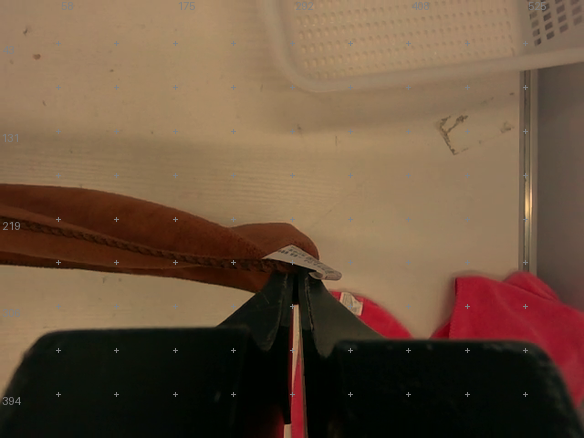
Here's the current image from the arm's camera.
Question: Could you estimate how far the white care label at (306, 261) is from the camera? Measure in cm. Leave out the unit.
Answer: 13.7

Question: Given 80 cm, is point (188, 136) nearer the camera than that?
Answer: Yes.

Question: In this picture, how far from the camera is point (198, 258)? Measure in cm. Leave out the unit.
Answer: 13.3

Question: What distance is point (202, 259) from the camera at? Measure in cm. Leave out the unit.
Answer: 13.3

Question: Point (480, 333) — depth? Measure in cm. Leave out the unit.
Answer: 38.0

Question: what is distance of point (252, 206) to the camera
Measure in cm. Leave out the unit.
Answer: 38.1

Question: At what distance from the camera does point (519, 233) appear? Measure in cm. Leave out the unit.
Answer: 42.3

